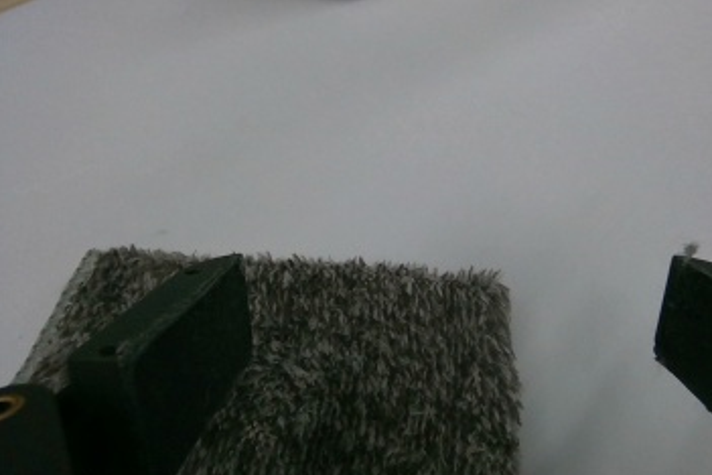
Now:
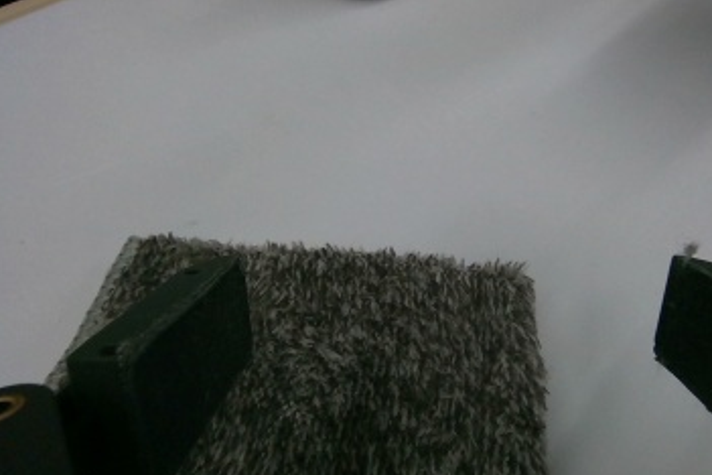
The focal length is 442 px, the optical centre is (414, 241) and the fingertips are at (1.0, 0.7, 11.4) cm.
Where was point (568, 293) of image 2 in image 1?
[556, 296]
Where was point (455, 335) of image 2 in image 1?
[426, 349]
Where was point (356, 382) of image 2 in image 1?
[321, 400]
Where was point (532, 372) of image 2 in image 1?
[505, 386]
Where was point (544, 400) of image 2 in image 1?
[518, 415]
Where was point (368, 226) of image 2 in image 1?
[340, 234]
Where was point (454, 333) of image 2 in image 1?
[425, 346]
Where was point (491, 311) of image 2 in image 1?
[464, 323]
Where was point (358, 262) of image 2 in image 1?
[325, 274]
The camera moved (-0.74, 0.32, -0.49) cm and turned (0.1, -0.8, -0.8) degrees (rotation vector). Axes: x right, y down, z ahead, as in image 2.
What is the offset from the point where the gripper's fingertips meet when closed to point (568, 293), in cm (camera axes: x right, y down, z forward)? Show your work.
Match in image 1: (556, 296)
Lens distortion: small
Without the rotation = (556, 296) rotated by (-0.1, 0.8, 0.8) degrees = (562, 299)
Shift in x = 562 - 568 = -6 px, too small to triangulate
Depth by eye ≈ 15.4 cm
Right of the camera = (x - centre x) × depth / focal length = (568 - 414) × 15.4 / 442 = 5.4 cm
Down from the camera = (y - centre y) × depth / focal length = (293 - 241) × 15.4 / 442 = 1.8 cm
Offset = (right, down, depth) - fingertips = (5.4, 1.8, 15.4) - (1.0, 0.7, 11.4) = (4.4, 1.1, 4.0) cm
Between the fingers? no
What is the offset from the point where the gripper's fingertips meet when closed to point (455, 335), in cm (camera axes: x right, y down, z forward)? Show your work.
Match in image 1: (426, 349)
Lens distortion: small
Without the rotation = (426, 349) rotated by (-0.1, 0.8, 0.8) degrees = (431, 350)
Shift in x = 431 - 455 = -24 px
Pixels from centre = 431 - 414 = 17 px
Depth = (focal length × move right - pixels from centre × move ahead) / shift = (442 × (-0.74) - 17 × (-0.49)) / (-24) = (-327.08 - (-8.33)) / (-24) = -318.75 / (-24) = 13.3 cm
Right of the camera = (x - centre x) × depth / focal length = (455 - 414) × 13.3 / 442 = 1.2 cm
Down from the camera = (y - centre y) × depth / focal length = (335 - 241) × 13.3 / 442 = 2.8 cm
Offset = (right, down, depth) - fingertips = (1.2, 2.8, 13.3) - (1.0, 0.7, 11.4) = (0.2, 2.1, 1.9) cm
Between the fingers? no
